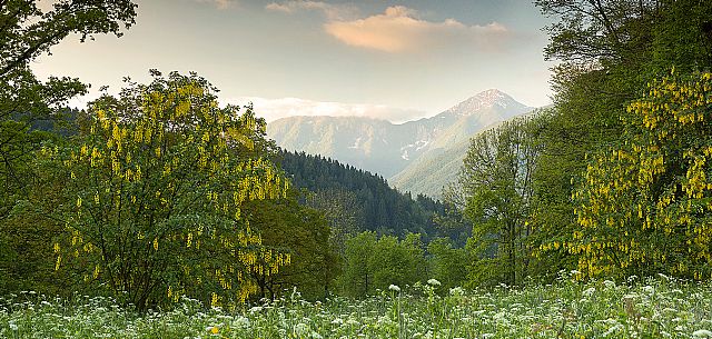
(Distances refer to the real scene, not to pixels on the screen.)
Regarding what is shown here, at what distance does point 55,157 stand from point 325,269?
58.2 ft

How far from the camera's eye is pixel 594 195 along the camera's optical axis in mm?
14445

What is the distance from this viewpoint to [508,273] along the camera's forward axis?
30438 mm

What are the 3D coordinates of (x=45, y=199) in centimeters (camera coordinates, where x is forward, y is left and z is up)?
(1459, 902, -87)

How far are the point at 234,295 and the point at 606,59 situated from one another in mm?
17030

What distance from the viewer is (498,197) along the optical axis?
30516 mm

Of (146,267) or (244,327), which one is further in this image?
(146,267)

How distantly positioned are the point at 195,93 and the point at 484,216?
72.9 feet

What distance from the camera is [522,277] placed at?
27.3 m

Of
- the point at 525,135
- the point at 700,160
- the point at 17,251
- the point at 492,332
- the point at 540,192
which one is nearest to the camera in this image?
the point at 492,332

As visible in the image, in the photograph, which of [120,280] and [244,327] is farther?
[120,280]

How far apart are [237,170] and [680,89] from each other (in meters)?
11.9

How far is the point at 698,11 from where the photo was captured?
559 inches

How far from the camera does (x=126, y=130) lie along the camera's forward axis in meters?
12.8

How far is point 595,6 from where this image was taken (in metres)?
19.9

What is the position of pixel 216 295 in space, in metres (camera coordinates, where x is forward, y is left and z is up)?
(13.31, 3.70, -3.33)

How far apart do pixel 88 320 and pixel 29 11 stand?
33.5ft

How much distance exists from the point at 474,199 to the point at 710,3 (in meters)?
18.0

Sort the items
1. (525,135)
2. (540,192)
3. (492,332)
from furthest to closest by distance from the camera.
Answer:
(525,135) → (540,192) → (492,332)

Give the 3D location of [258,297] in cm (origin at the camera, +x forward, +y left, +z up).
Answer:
(2394, 463, -609)

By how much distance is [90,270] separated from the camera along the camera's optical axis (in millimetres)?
12789

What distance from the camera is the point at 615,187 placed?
14.1 m

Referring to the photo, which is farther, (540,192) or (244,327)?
(540,192)
